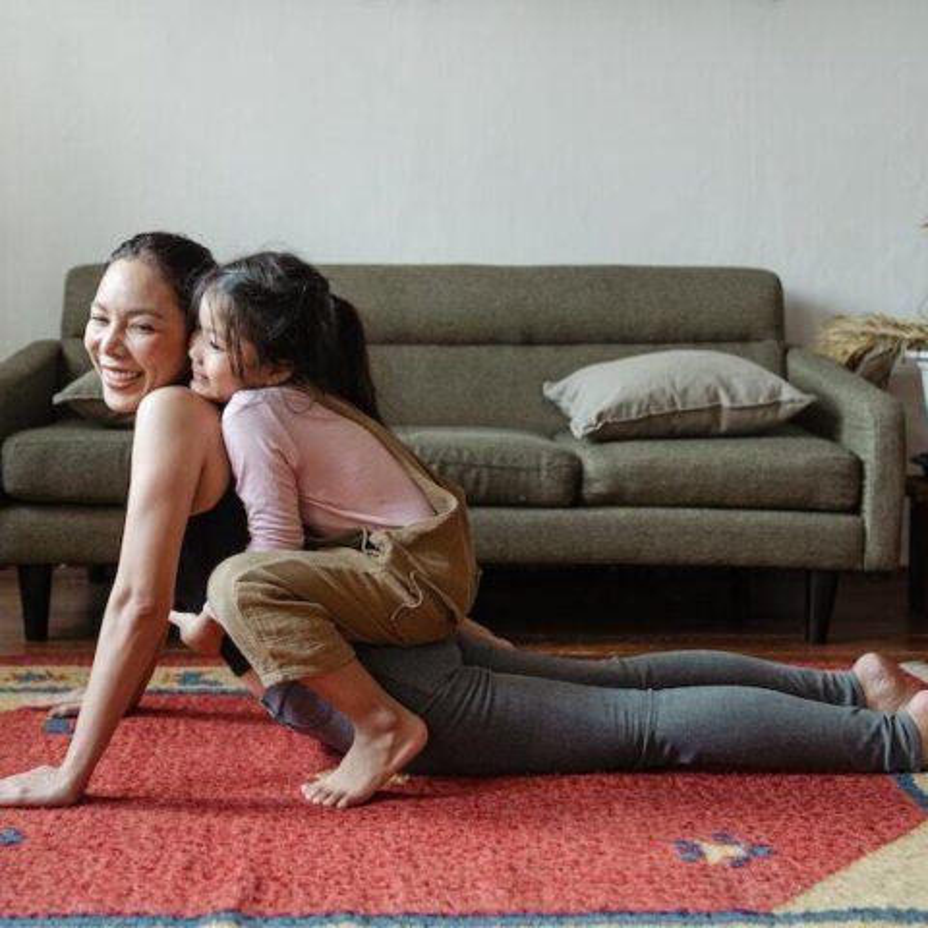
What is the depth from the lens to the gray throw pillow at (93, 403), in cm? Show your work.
Edges: (83, 372), (129, 427)
Physical size parallel to the image plane ≈ 14.4 cm
Apparent size = √((129 − 83)² + (427 − 372)²) = 72 px
Focal length ≈ 1480 px
Distance = focal length × physical size ÷ apparent size = 1480 × 14.4 ÷ 72 = 296.0 cm
